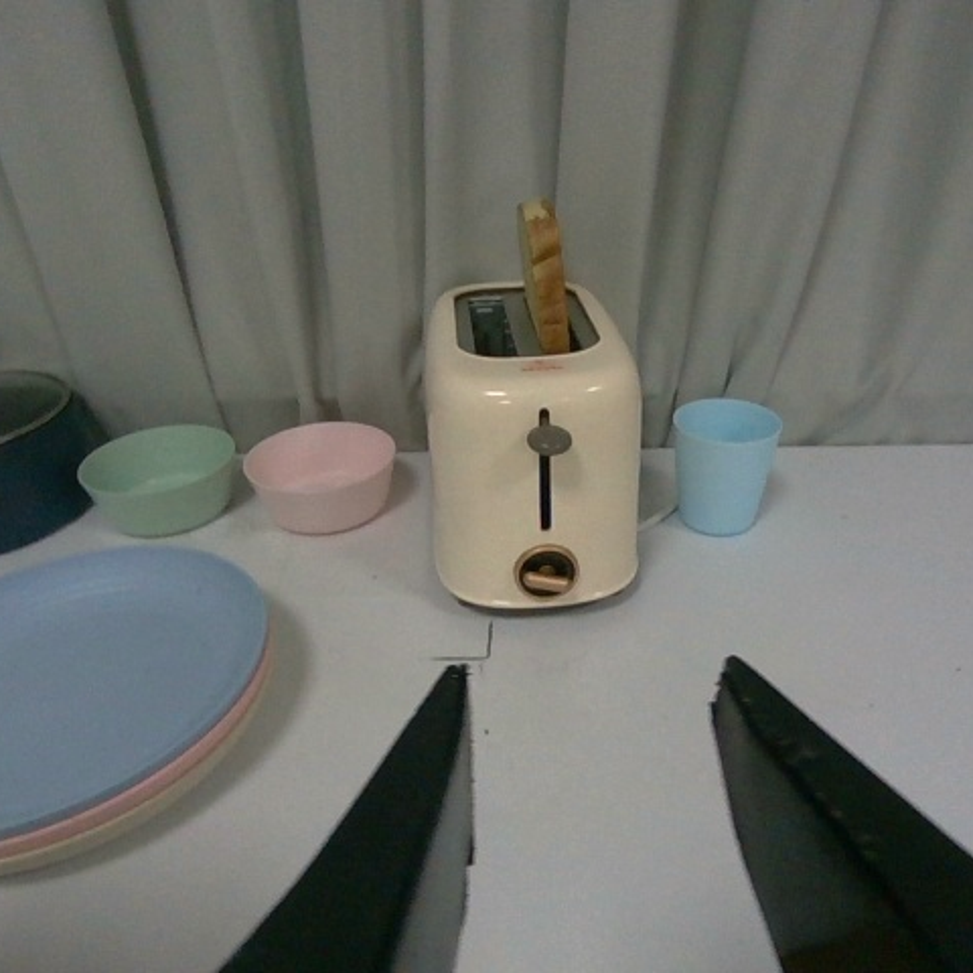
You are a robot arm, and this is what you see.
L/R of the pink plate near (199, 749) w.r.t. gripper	left
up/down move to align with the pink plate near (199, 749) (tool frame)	22.3 cm down
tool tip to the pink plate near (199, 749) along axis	19.2 cm
